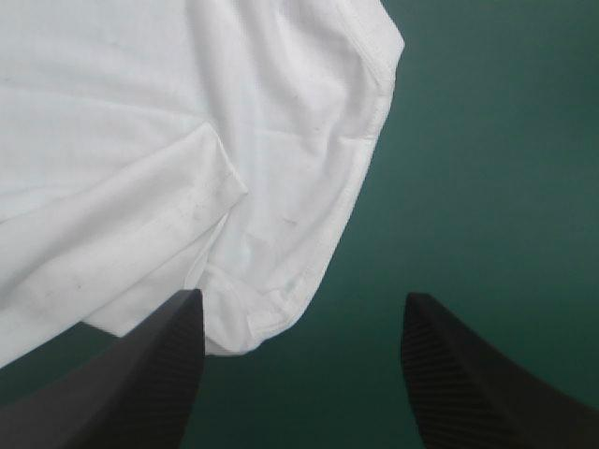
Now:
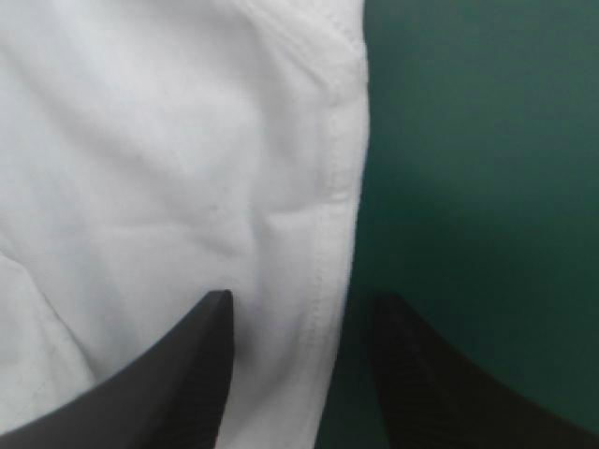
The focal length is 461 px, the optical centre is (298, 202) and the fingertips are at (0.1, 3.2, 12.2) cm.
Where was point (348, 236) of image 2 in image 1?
[369, 155]
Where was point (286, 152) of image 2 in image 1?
[356, 109]
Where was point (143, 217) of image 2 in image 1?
[281, 127]
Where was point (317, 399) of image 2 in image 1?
[334, 237]
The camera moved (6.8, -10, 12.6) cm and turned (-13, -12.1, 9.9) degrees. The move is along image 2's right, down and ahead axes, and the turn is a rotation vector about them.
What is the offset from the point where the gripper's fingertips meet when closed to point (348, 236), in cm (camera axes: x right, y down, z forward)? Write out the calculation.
Same point in image 1: (369, 155)
Lens distortion: small
With the camera's turn undone = (369, 155) rotated by (13, 12.1, -9.9) degrees = (460, 17)
Shift in y = 17 - 236 = -219 px
Pixels from centre = 17 - 202 = -185 px
Depth = (focal length · move down - pixels from centre · move ahead) / shift = (461 · (-10) - (-185) · 12.6) / (-219) = (-4610 - (-2331)) / (-219) = -2279 / (-219) = 10.4 cm
Right of the camera = (x - centre x) · depth / focal length = (348 - 298) · 10.4 / 461 = 1.1 cm
Down from the camera = (y - centre y) · depth / focal length = (236 - 202) · 10.4 / 461 = 0.8 cm
Offset = (right, down, depth) - fingertips = (1.1, 0.8, 10.4) - (0.1, 3.2, 12.2) = (1.0, -2.4, -1.8) cm
Between the fingers? no
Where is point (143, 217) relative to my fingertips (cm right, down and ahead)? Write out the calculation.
Same point in image 1: (281, 127)
Lens distortion: small
With the camera's turn undone = (281, 127) rotated by (13, 12.1, -9.9) degrees = (358, 8)
Shift in x = 358 - 143 = 215 px
Pixels from centre = 358 - 298 = 60 px
Depth = (focal length · move right - pixels from centre · move ahead) / shift = (461 · 6.8 - 60 · 12.6) / 215 = (3134.8 - 756) / 215 = 2378.8 / 215 = 11.1 cm
Right of the camera = (x - centre x) · depth / focal length = (143 - 298) · 11.1 / 461 = -3.7 cm
Down from the camera = (y - centre y) · depth / focal length = (217 - 202) · 11.1 / 461 = 0.4 cm
Offset = (right, down, depth) - fingertips = (-3.7, 0.4, 11.1) - (0.1, 3.2, 12.2) = (-3.8, -2.8, -1.1) cm
Between the fingers? no
